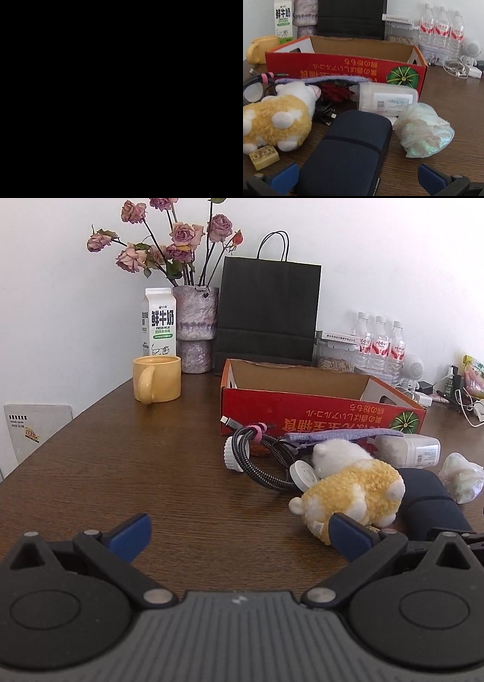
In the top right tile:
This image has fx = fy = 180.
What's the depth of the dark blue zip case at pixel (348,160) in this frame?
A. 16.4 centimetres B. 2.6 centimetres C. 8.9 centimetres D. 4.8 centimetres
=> A.
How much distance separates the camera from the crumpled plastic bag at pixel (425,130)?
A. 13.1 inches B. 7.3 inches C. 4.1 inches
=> B.
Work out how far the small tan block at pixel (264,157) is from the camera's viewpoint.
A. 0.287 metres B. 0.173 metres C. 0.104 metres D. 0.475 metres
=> B.
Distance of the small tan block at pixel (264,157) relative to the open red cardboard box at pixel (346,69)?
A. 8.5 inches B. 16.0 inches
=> A.
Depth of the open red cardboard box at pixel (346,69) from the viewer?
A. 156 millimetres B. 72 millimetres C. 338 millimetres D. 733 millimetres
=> C.
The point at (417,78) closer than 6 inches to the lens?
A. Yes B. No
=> B.
